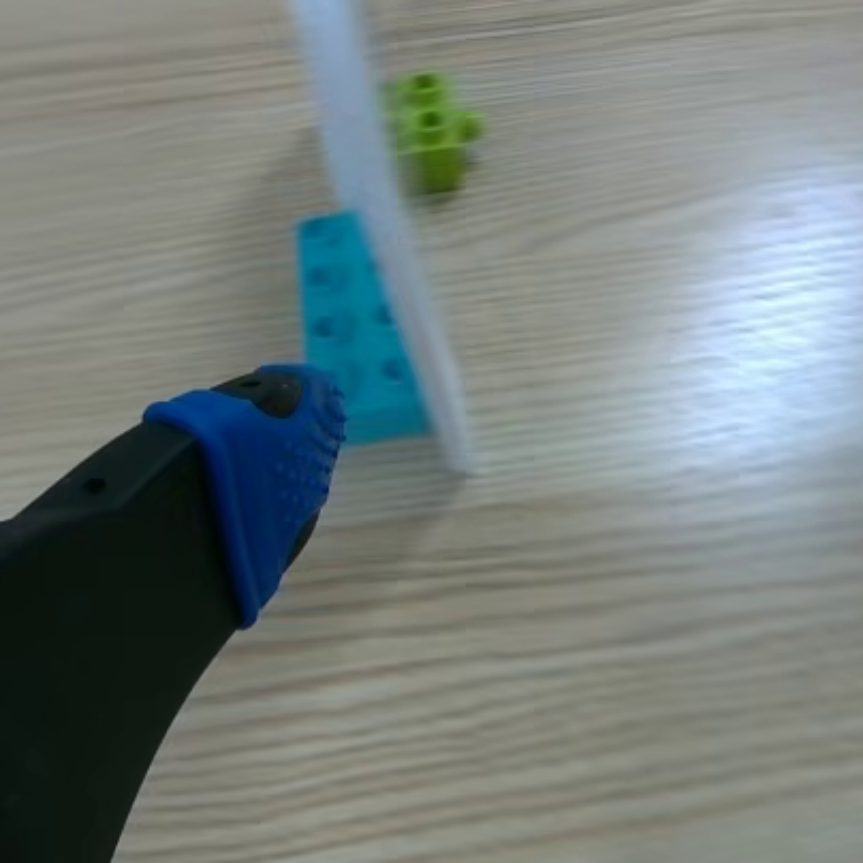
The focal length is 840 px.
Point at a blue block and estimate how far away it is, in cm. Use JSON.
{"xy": [355, 344], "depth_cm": 22.0}
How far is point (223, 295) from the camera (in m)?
0.25
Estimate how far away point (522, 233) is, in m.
0.26
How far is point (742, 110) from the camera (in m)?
0.28
